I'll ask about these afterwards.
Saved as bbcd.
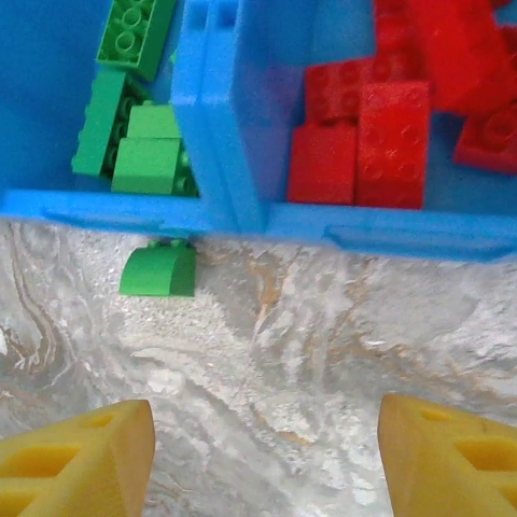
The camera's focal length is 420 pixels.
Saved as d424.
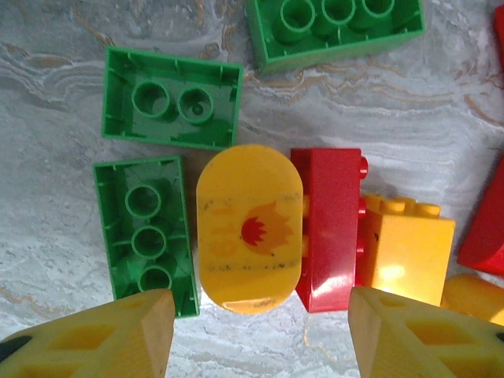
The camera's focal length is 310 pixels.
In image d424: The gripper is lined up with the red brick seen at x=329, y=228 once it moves 2.6cm to the right and 0.8cm up.
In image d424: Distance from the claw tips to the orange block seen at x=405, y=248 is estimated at 6.5cm.
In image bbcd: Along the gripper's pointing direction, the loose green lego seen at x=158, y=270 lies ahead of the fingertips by 13.7cm.
